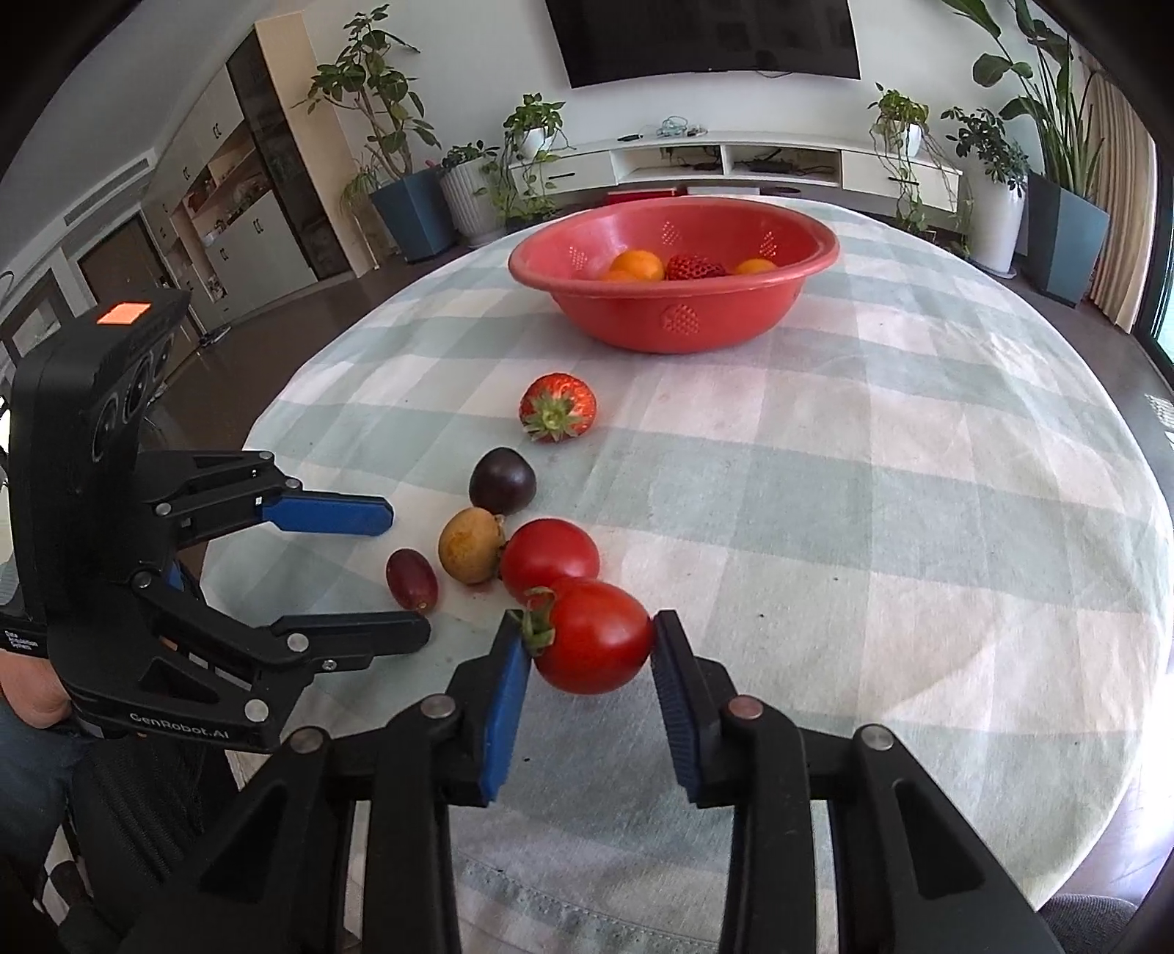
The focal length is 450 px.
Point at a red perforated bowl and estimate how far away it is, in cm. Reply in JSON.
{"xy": [564, 260], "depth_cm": 27.4}
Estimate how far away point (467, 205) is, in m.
1.864
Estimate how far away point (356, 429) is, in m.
0.260
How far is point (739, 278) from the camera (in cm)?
16.4
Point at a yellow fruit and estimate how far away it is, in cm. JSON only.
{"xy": [646, 266], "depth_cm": 24.9}
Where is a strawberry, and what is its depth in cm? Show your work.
Position in the image: (556, 409)
Edge pixels: (524, 426), (590, 389)
Size in pixels = √((590 − 524)² + (426 − 389)²) = 76 px
Physical size ≈ 3.3 cm
Distance = focal length × physical size / size in pixels = 450 × 3.3 / 76 = 19.5 cm
